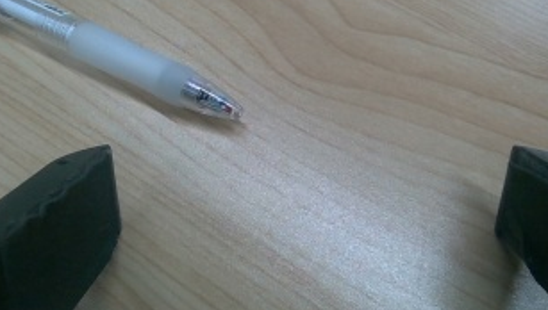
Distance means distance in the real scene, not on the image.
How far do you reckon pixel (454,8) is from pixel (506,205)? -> Estimated: 76 mm.
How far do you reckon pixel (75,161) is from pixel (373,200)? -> Estimated: 70 mm.
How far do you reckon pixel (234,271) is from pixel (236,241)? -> Estimated: 7 mm.
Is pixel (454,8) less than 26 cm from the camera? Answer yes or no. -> Yes.
